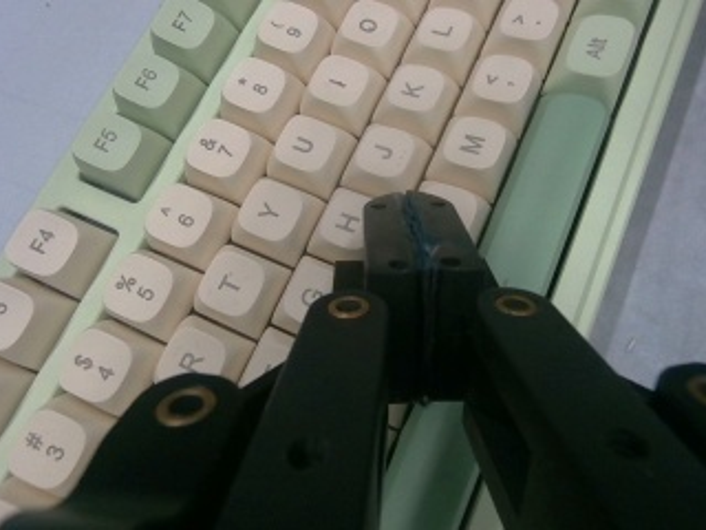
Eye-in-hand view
<question>The green space bar located at [539, 186] or the spot at [437, 327], which one's closer?</question>
<answer>the spot at [437, 327]</answer>
<question>What's the distance from my viewpoint to the spot at [651, 270]? Don't use digits.</question>
<answer>one hundred twenty-one millimetres</answer>
<question>Estimate the camera's range to the spot at [241, 107]. Don't use digits.</question>
<answer>one hundred twenty millimetres</answer>
<question>What's the length of the vector from the spot at [241, 107] to the green space bar located at [539, 186]? Don't use digits.</question>
<answer>seventy-four millimetres</answer>
<question>What's the range from the camera to the spot at [601, 25]? Don't use digits.</question>
<answer>one hundred fourteen millimetres</answer>
